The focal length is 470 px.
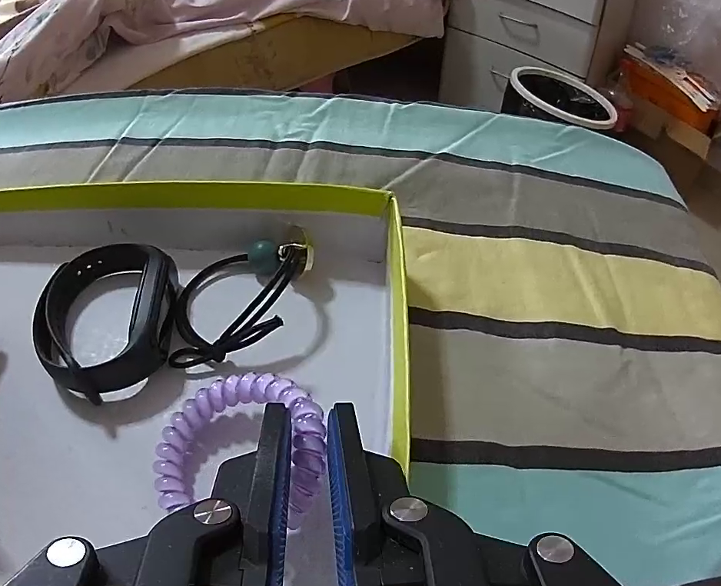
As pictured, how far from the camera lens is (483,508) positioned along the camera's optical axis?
0.425 ft

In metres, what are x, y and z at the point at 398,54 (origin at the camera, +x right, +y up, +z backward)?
(0.120, 0.656, -1.194)

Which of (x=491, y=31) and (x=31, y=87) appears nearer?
(x=31, y=87)

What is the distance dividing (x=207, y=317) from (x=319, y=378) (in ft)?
0.16

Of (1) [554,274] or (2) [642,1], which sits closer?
(1) [554,274]

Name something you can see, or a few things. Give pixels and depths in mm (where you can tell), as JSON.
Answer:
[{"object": "purple coil hair tie", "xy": [201, 407]}, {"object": "green bead", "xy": [264, 258], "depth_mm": 177}, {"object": "black fitness band", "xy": [109, 323]}]

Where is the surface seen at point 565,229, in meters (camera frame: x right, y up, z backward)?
(0.098, 0.030, -0.210)

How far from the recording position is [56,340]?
0.450ft

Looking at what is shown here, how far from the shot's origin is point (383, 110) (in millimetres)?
264

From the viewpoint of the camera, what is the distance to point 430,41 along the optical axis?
45.32 inches

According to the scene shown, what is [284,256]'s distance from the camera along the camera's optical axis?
6.79 inches

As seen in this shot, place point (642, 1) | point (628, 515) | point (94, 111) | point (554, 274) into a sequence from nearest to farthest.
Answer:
point (628, 515), point (554, 274), point (94, 111), point (642, 1)

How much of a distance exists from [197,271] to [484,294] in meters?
0.11

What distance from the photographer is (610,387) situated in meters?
0.16

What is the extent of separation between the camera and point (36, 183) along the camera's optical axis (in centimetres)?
22.3

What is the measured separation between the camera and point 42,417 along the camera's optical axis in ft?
0.44

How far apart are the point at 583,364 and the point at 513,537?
0.235 feet

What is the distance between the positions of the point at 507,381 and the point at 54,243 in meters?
0.20
